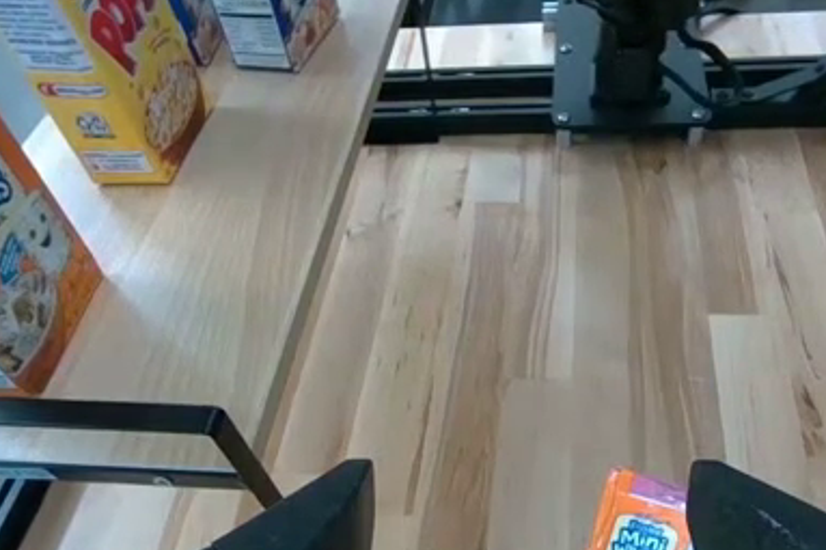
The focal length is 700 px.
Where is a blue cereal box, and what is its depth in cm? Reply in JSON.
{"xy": [264, 14], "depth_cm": 39.3}
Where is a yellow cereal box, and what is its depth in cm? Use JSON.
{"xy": [91, 29], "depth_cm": 29.8}
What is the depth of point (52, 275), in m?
0.28
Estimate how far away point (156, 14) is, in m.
0.34
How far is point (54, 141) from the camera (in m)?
0.39
